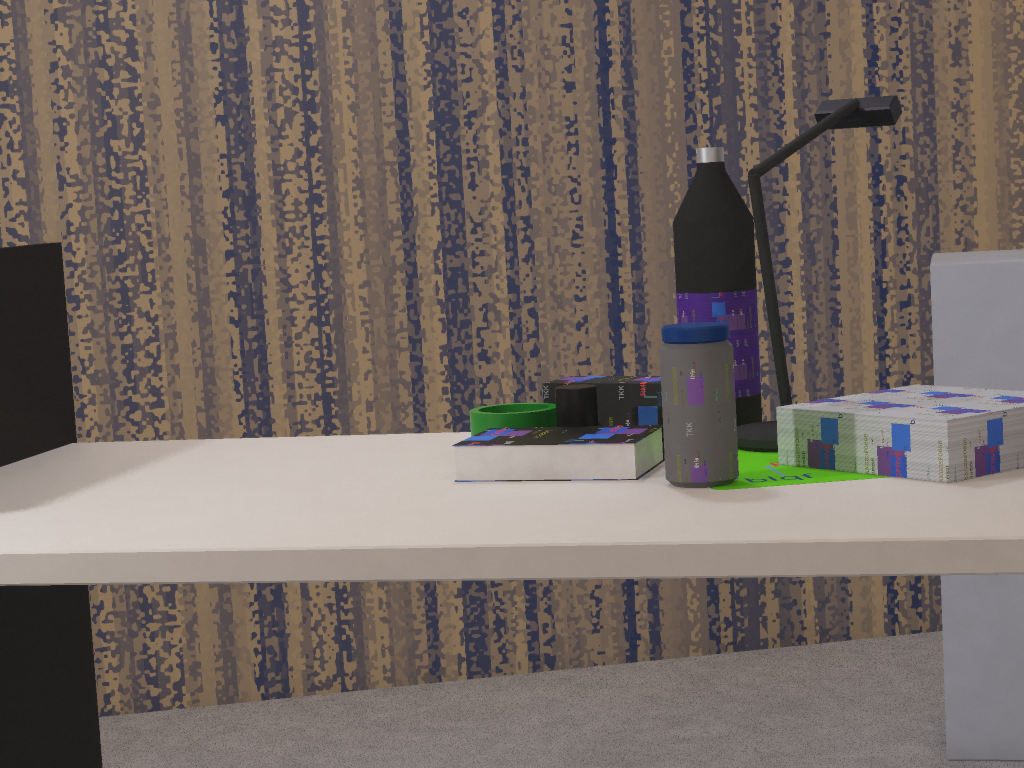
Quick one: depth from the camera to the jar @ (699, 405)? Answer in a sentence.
I'd estimate 1.83 m.
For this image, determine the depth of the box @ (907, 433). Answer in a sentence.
It's 1.82 m away.
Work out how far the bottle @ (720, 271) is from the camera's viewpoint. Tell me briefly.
Depth: 2.17 m.
